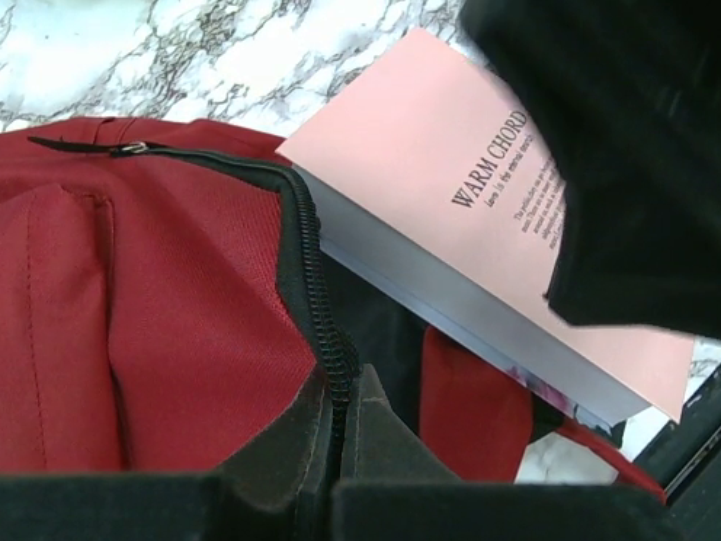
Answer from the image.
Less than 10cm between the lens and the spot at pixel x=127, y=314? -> no
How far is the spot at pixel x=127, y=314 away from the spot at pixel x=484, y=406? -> 17.7cm
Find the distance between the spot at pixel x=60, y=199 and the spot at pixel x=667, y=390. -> 29.8cm
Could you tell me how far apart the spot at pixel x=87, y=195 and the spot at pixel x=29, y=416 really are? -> 11.0cm
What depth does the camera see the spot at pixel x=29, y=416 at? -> 23.6cm
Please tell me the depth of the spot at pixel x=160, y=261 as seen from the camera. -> 26.3cm
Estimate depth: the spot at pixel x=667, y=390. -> 25.0cm
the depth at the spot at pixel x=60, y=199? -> 27.7cm
